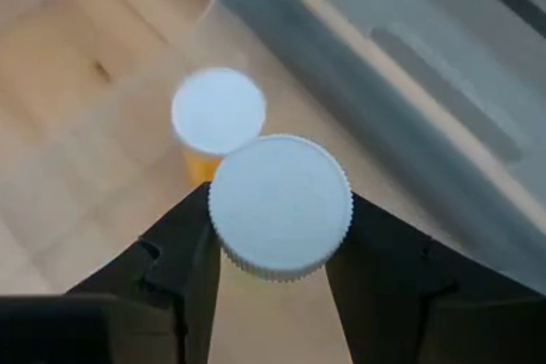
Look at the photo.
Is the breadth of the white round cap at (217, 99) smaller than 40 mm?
Yes.
